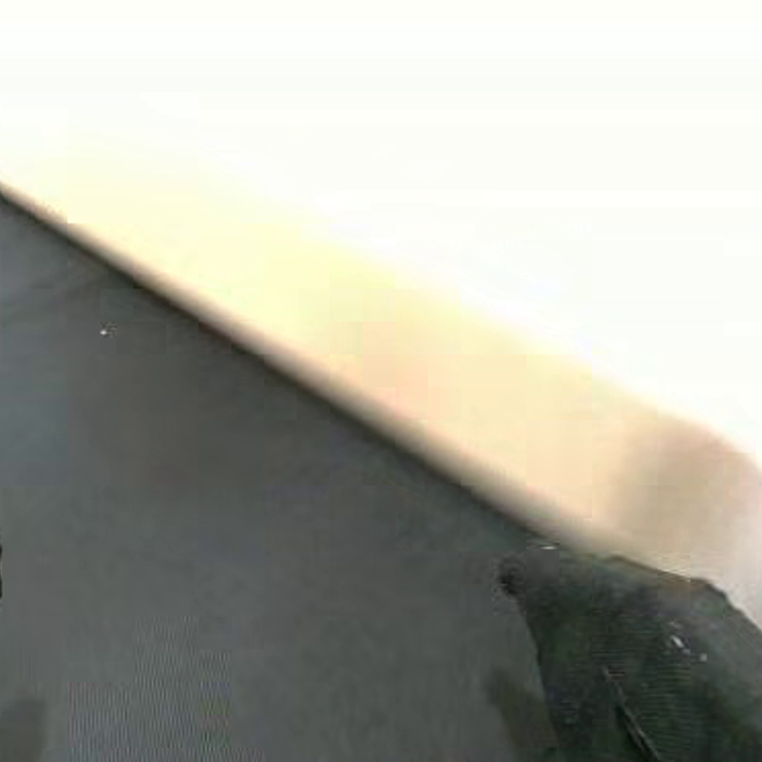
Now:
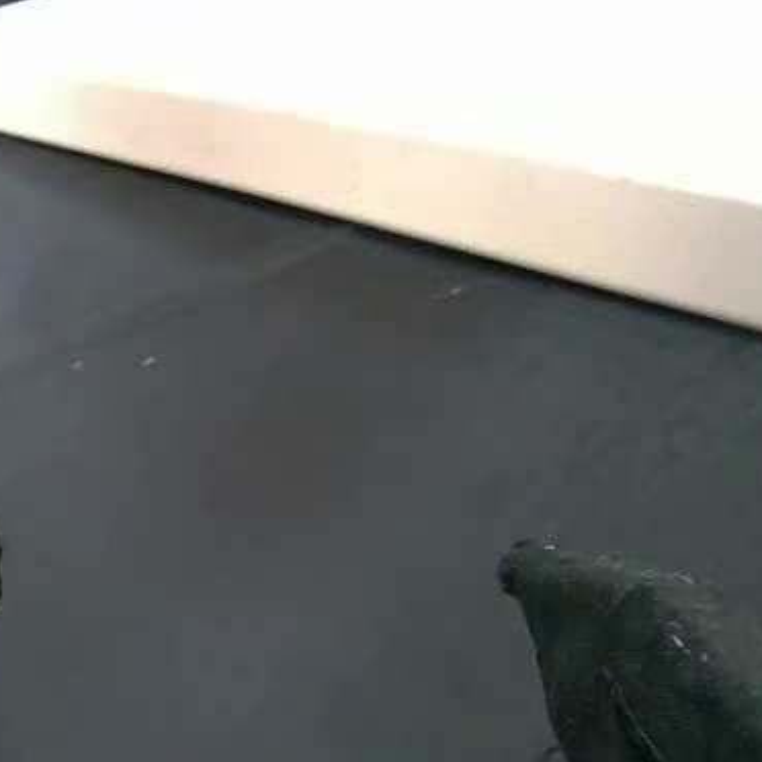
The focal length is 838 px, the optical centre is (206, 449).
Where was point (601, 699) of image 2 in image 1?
on the gripper
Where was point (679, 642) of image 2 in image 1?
on the gripper
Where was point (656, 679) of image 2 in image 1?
on the gripper
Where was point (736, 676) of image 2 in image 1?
on the gripper
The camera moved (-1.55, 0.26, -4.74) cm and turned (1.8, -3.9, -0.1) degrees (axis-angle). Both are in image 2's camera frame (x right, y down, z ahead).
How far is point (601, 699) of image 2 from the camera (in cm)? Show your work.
In image 1: it moves with the camera, so can't triangulate
Estimated depth ~ 8.3 cm
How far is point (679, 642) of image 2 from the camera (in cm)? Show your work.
In image 1: it moves with the camera, so can't triangulate
Estimated depth ~ 7.2 cm
